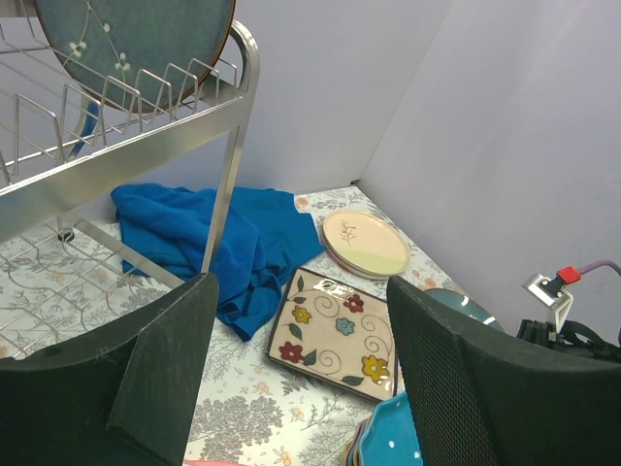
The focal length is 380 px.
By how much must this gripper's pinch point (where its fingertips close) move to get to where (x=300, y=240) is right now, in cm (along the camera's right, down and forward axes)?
(-0.4, -1.0, 62.1)

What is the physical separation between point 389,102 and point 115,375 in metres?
0.96

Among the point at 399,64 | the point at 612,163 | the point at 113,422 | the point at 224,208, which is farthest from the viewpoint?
the point at 399,64

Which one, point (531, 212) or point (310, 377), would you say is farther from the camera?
point (531, 212)

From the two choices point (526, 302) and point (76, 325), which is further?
point (526, 302)

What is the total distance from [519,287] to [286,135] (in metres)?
0.60

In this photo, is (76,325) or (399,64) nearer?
(76,325)

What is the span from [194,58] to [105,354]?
0.997ft

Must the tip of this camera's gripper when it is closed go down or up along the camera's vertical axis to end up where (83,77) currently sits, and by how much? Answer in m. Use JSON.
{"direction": "up", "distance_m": 0.171}

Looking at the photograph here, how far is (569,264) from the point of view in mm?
732

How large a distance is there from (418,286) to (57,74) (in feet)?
2.41

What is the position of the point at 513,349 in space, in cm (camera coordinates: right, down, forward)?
(4.3, 2.3, 7.7)

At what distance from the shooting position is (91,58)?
1.174 feet

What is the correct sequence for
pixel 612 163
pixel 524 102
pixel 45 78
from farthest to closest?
pixel 524 102, pixel 612 163, pixel 45 78

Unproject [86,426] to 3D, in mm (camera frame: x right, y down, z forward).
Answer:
(-36, 32, 63)

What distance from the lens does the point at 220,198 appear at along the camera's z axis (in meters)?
0.43

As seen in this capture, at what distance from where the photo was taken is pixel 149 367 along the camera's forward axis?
0.09 metres

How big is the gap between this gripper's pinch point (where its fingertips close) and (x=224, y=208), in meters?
0.32

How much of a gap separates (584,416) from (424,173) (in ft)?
3.10

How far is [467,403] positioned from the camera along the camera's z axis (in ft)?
0.25

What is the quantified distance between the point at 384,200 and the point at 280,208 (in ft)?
1.15

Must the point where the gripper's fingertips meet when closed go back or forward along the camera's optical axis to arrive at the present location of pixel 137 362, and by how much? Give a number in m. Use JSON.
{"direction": "back", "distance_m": 0.069}

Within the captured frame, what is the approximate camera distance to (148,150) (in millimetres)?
254

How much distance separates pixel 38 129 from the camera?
1.756 feet

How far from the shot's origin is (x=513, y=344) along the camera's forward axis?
8.1 cm

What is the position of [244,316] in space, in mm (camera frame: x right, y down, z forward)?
(-90, 122, 585)

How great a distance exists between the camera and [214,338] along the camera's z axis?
1.867 feet
